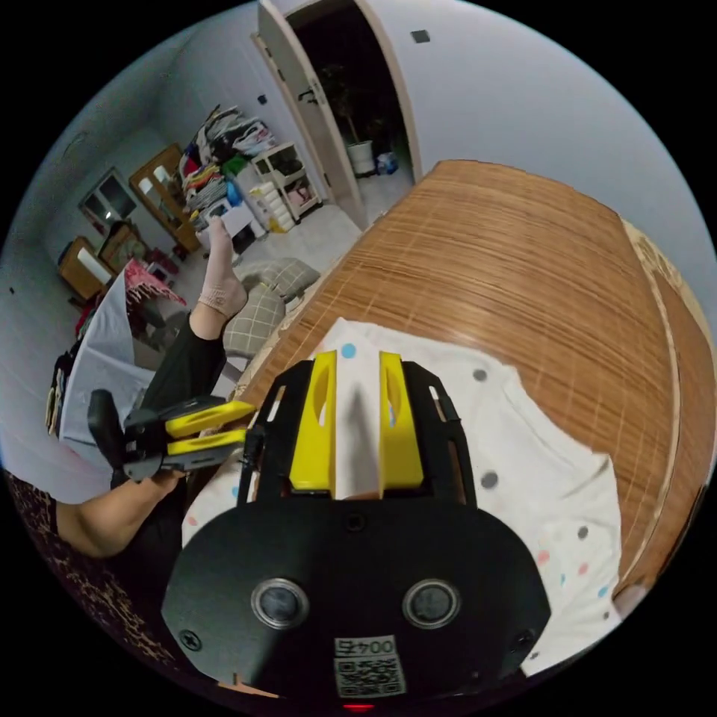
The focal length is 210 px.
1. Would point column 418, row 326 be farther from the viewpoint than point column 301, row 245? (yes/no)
No
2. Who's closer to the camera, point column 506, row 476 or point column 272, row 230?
point column 506, row 476
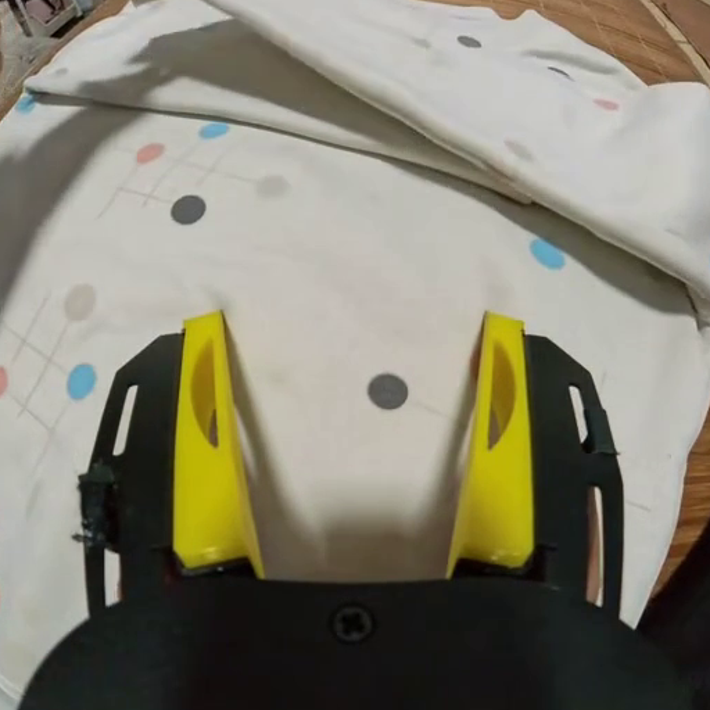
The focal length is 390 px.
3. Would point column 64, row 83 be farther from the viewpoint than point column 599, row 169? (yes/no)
Yes
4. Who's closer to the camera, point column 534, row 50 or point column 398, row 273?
point column 398, row 273
